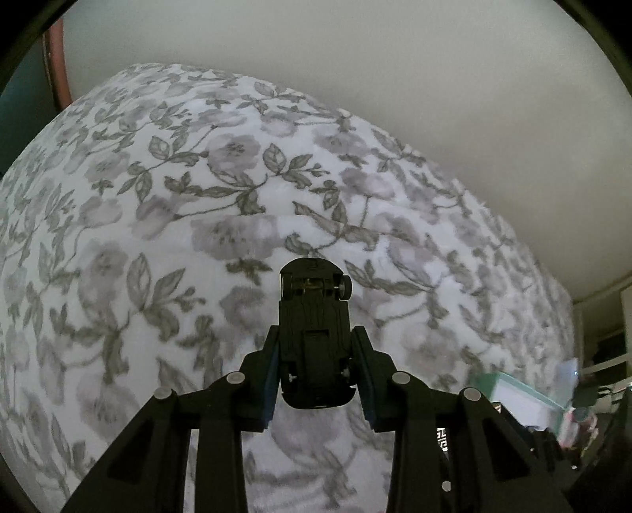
[request] In this photo, does the bed at (166, 221) lie less than 30 cm from the point the shot was taken from?
[reply] yep
[request] Which is nearest the camera out of the black toy car at (314, 328) and point (273, 318)?
[reply] the black toy car at (314, 328)
[request] In this picture, how far from the camera is point (376, 308)? No need to be exact.
[reply] 21 cm
[request] Distance between the black toy car at (314, 328) and the bed at (166, 221) please
No need to be exact.
[reply] 16 cm
[request] Please report the distance between the lens and point (376, 217). No need to be exact.
[reply] 25 cm
[request] is point (310, 226) nearer to camera compared to point (376, 112)
[reply] yep
